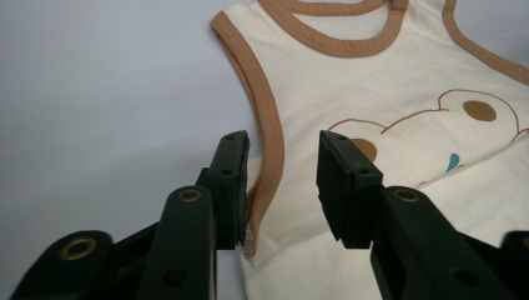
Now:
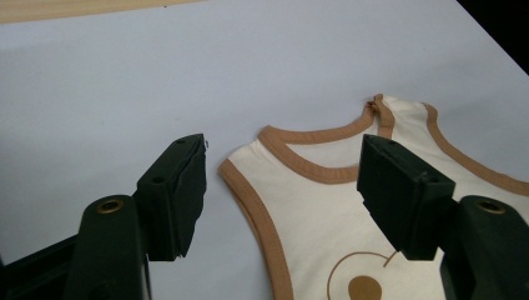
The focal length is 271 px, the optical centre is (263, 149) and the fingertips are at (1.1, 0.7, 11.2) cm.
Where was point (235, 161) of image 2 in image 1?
[231, 15]
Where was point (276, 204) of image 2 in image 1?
[272, 64]
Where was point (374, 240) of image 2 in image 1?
[374, 112]
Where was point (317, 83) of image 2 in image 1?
out of view
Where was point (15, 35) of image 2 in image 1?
out of view
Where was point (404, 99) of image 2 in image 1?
out of view
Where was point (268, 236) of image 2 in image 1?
[261, 93]
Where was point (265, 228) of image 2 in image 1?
[258, 85]
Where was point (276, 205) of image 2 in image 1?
[272, 65]
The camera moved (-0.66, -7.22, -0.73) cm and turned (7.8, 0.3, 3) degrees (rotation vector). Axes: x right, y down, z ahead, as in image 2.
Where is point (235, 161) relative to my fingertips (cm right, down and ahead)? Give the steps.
Match in image 1: (231, 15)
Lens distortion: small
With the camera's turn undone = (231, 15) rotated by (-7.8, -0.3, -3) degrees = (226, 60)
Disparity in y = 60 - 161 = -101 px
Pixels from centre = 60 - 149 = -89 px
Depth = (focal length · move down - pixels from centre · move ahead) / disparity = (271 · (-7.22) - (-89) · (-0.73)) / (-101) = (-1956.62 - 64.97) / (-101) = -2021.59 / (-101) = 20.0 cm
Right of the camera = (x - centre x) · depth / focal length = (235 - 263) · 20.0 / 271 = -2.1 cm
Down from the camera = (y - centre y) · depth / focal length = (161 - 149) · 20.0 / 271 = 0.9 cm
From the fingertips = (right, down, depth) - fingertips = (-2.1, 0.9, 20.0) - (1.1, 0.7, 11.2) = (-3.2, 0.2, 8.8) cm
Between the fingers? no
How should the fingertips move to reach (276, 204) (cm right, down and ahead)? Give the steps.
Match in image 1: (272, 64)
Lens distortion: small
With the camera's turn undone = (272, 64) rotated by (-7.8, -0.3, -3) degrees = (267, 103)
Disparity in y = 103 - 204 = -101 px
Pixels from centre = 103 - 149 = -46 px
Depth = (focal length · move down - pixels from centre · move ahead) / disparity = (271 · (-7.22) - (-46) · (-0.73)) / (-101) = (-1956.62 - 33.58) / (-101) = -1990.2 / (-101) = 19.7 cm
Right of the camera = (x - centre x) · depth / focal length = (276 - 263) · 19.7 / 271 = 0.9 cm
Down from the camera = (y - centre y) · depth / focal length = (204 - 149) · 19.7 / 271 = 4.0 cm
From the fingertips = (right, down, depth) - fingertips = (0.9, 4.0, 19.7) - (1.1, 0.7, 11.2) = (-0.2, 3.3, 8.5) cm
Between the fingers? no
